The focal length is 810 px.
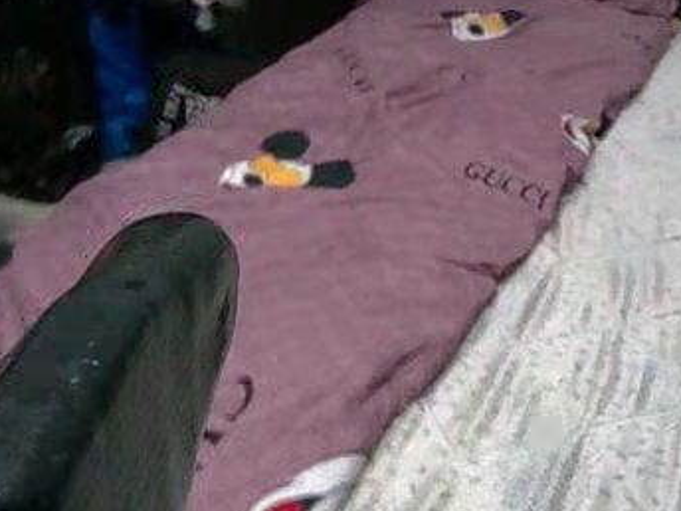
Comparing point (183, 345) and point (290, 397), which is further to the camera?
point (290, 397)

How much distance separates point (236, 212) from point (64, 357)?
2.332 feet

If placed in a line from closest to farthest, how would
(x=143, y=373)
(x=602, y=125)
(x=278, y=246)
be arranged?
(x=143, y=373) < (x=278, y=246) < (x=602, y=125)

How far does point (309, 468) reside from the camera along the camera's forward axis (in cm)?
52.5

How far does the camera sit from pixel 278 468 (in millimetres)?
526

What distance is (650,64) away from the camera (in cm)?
105.2

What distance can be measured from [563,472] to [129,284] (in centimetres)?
51.5

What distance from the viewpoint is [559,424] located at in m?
0.576

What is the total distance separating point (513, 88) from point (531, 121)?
86 millimetres

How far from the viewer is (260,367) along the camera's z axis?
59.7 centimetres

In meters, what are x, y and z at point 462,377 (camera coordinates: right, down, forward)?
(0.095, 0.094, 0.619)

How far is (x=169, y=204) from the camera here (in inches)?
30.79

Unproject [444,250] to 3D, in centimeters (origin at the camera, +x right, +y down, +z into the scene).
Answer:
(9.4, -0.5, 71.6)

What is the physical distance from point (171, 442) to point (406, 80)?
3.035ft

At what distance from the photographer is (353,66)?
1.008 meters

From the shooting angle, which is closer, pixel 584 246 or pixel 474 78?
pixel 584 246

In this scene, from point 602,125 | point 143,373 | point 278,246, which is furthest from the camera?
point 602,125

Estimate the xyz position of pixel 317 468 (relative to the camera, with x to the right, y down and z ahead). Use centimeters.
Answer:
(-1.3, 13.6, 52.5)

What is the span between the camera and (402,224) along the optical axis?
0.751 m

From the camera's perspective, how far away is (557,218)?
786 millimetres

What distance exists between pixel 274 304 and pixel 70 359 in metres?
0.595

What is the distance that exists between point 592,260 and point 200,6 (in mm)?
800

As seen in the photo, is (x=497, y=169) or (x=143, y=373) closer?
(x=143, y=373)
